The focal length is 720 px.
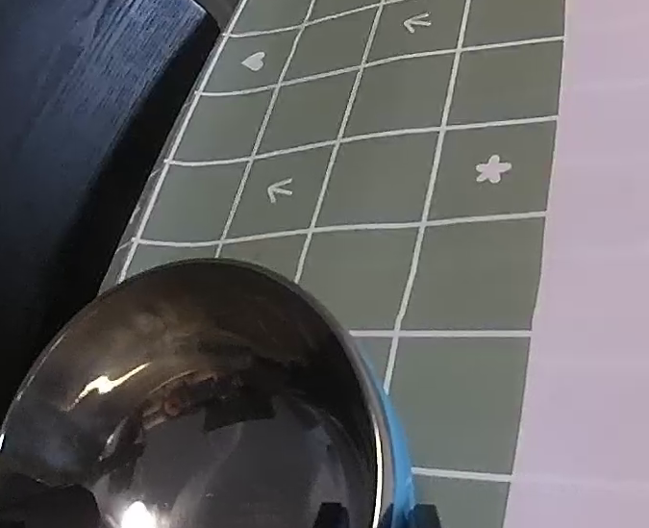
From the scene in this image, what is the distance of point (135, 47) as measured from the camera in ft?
1.402

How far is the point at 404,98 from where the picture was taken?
0.312m

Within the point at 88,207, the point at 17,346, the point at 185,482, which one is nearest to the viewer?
the point at 185,482

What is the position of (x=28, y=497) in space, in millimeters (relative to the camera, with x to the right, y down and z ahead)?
(-76, 57, 164)

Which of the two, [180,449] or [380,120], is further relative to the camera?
[380,120]

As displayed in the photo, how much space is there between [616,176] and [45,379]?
19.6 centimetres

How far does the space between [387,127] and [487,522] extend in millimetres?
175

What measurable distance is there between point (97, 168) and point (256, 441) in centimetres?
26.6

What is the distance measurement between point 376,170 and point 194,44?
0.707 ft

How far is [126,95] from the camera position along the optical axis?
421mm

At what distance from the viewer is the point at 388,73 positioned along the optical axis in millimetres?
326

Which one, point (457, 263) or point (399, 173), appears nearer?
point (457, 263)

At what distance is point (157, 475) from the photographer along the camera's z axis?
0.613 feet

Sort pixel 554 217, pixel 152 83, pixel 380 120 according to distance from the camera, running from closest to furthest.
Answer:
pixel 554 217 < pixel 380 120 < pixel 152 83

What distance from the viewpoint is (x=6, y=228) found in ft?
1.182

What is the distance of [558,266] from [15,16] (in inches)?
13.31

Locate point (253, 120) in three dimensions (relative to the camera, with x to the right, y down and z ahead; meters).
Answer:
(-0.036, -0.073, 0.360)

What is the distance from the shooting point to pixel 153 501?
0.185 meters

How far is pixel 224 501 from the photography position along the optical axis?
18.2 cm

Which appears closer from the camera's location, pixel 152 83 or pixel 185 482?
pixel 185 482

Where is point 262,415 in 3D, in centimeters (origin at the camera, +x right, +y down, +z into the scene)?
(-1.6, 3.9, 18.4)

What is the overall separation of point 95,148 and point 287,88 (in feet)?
0.405

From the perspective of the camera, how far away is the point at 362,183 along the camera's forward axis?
0.297 m
